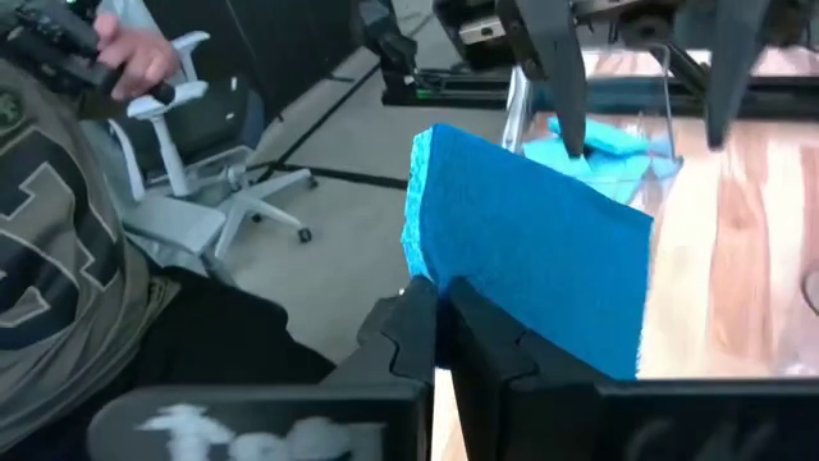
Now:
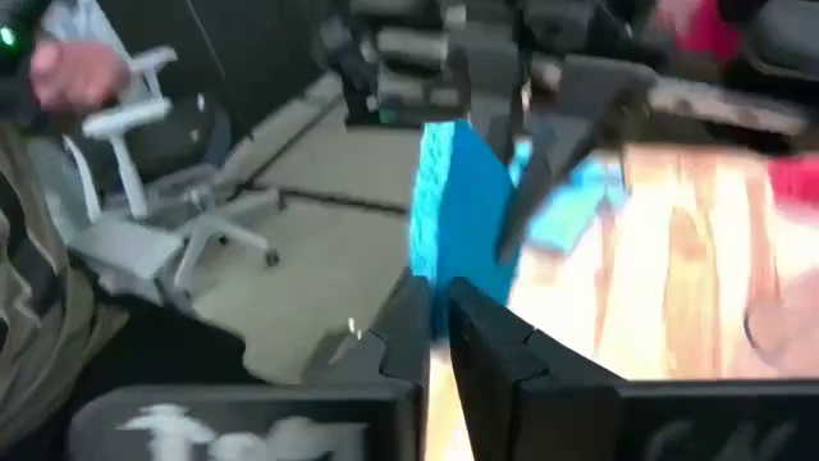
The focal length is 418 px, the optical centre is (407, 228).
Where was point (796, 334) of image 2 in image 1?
out of view
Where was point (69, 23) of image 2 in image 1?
[111, 6]
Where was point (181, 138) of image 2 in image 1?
[217, 120]
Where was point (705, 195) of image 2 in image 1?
[756, 164]
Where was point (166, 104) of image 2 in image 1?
[203, 87]
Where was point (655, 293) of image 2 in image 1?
[702, 263]
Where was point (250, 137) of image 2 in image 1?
[280, 117]
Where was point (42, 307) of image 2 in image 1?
[105, 276]
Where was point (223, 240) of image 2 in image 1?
[256, 218]
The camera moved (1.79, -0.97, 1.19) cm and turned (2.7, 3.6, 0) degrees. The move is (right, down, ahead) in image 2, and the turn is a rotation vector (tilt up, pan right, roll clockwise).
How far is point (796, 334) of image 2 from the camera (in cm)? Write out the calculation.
Same point in image 1: out of view, so can't triangulate
Depth by eye ≈ 32.6 cm
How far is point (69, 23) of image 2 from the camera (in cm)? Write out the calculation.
Same point in image 1: (111, 6)
Lens distortion: small
With the camera's turn undone = (111, 6) rotated by (-2.7, -3.6, 0) degrees = (78, 21)
Disparity in x = 78 - 69 = 9 px, too small to triangulate
Depth by eye ≈ 156.8 cm
